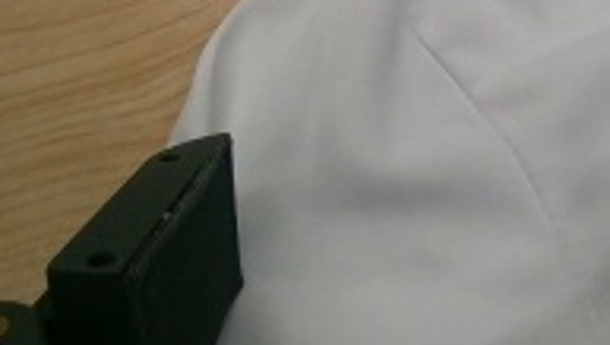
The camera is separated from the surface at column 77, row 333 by 7 centimeters.
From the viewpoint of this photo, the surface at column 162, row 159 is 9 centimeters away.
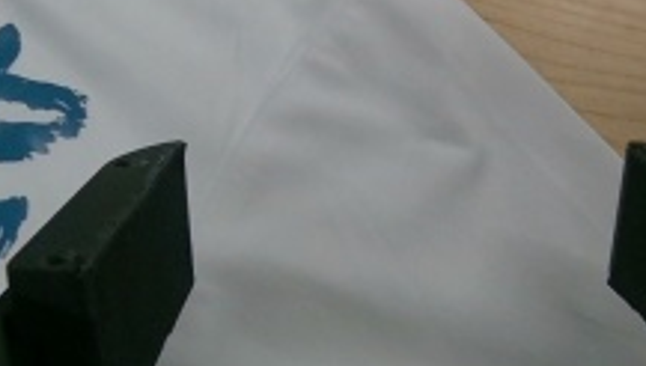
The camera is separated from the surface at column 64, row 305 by 6 centimeters.
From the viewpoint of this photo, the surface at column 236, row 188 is 13 centimeters away.
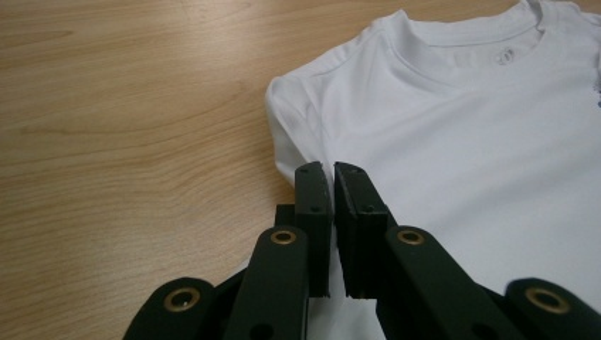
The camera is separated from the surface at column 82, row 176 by 12 centimeters.
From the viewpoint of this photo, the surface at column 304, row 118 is 13 centimeters away.
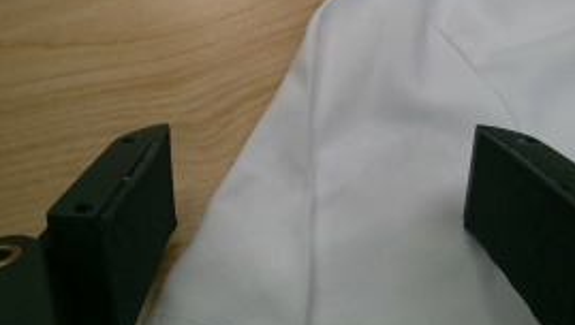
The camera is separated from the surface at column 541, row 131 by 12 centimeters.
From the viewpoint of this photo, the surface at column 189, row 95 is 13 centimeters away.
